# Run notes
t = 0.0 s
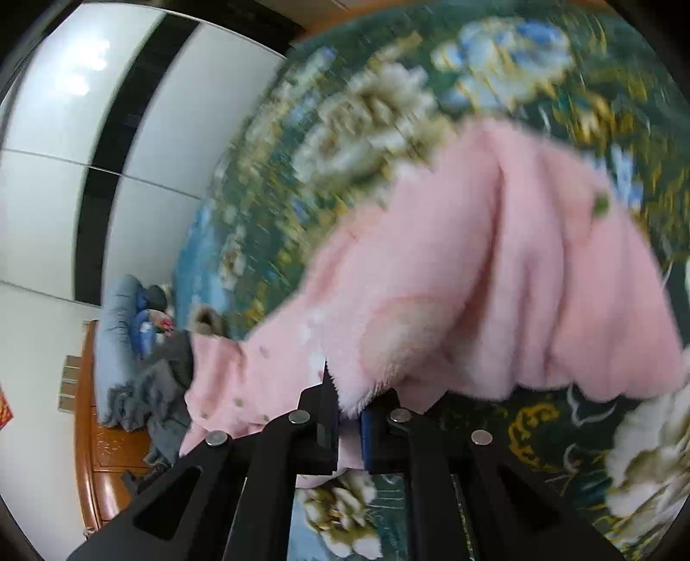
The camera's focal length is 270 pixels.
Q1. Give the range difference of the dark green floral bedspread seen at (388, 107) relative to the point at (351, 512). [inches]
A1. 2.6

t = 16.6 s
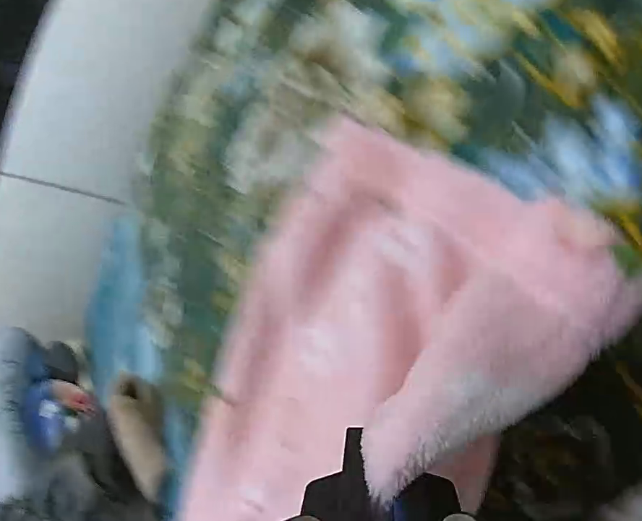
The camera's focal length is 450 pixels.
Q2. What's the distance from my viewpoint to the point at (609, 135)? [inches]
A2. 6.8

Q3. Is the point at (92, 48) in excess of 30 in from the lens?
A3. yes

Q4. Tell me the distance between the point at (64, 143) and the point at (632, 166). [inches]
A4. 70.0

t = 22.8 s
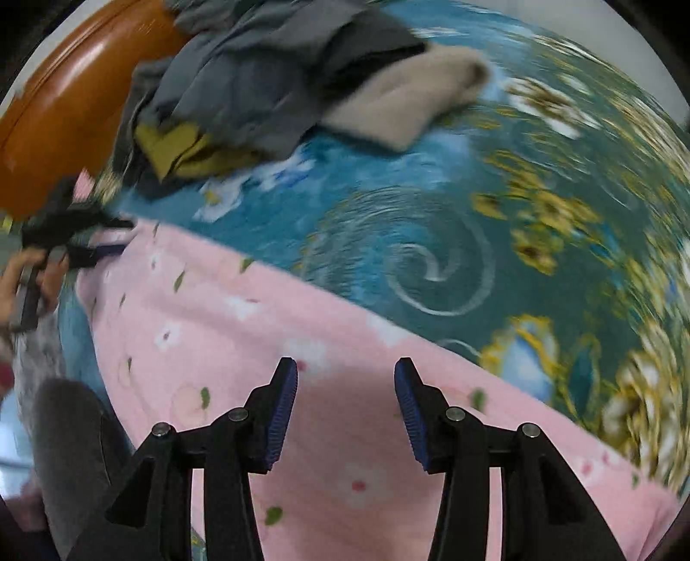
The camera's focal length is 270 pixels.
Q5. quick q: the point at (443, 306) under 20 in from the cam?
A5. yes

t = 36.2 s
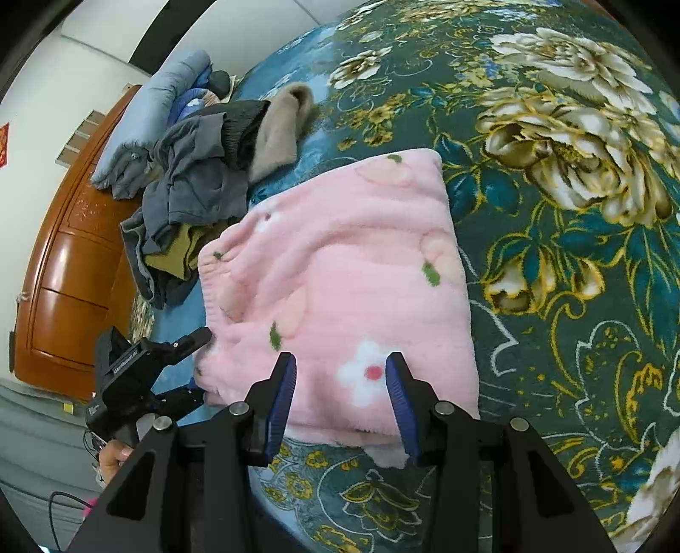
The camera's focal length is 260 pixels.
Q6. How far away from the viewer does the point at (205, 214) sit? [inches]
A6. 15.7

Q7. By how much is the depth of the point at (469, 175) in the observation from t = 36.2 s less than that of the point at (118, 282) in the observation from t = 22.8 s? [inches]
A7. 2.3

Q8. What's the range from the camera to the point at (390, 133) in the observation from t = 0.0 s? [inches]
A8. 11.0

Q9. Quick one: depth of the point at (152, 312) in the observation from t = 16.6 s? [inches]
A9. 30.4

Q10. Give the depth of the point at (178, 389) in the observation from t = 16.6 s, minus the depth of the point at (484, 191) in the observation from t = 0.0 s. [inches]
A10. 19.6

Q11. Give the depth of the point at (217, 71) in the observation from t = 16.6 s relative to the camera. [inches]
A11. 32.1

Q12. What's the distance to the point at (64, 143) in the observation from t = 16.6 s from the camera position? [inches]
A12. 57.9

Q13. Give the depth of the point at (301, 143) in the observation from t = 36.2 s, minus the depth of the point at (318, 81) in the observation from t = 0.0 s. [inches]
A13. -2.9

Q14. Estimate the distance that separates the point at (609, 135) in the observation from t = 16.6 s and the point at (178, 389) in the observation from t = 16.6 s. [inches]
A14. 23.0

